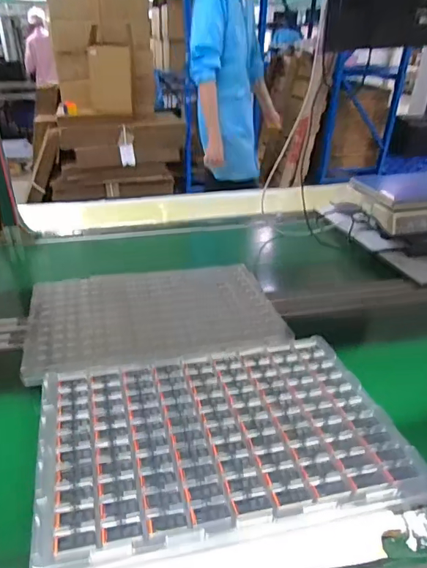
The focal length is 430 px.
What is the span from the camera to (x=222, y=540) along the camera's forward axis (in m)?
0.412

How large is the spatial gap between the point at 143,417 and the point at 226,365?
0.167 m

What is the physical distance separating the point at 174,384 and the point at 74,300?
0.343 metres

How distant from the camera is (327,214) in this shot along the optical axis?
1435mm

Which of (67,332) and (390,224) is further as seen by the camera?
(390,224)

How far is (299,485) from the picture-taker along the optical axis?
1.555 ft

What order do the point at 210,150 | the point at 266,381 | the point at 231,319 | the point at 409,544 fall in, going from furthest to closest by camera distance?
the point at 210,150 → the point at 231,319 → the point at 266,381 → the point at 409,544

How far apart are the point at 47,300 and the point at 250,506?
58.9cm

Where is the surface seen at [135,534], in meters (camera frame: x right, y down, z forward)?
(-0.080, 0.260, 0.410)

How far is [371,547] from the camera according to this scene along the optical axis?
436 mm

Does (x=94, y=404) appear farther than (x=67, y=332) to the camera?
No

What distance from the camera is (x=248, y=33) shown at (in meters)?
2.293

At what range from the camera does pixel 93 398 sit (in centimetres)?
58.5

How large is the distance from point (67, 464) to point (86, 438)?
0.146 ft

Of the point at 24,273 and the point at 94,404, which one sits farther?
the point at 24,273

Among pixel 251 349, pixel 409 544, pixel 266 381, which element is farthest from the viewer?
pixel 251 349

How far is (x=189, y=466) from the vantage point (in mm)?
490

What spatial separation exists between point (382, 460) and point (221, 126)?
6.588 feet

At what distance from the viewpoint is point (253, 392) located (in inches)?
24.14

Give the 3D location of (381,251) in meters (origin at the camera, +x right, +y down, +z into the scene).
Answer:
(0.447, -0.076, 1.203)

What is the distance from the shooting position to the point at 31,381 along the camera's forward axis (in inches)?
25.43

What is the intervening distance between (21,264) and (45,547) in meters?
1.007

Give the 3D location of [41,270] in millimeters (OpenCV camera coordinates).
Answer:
(-520, -35, 1287)
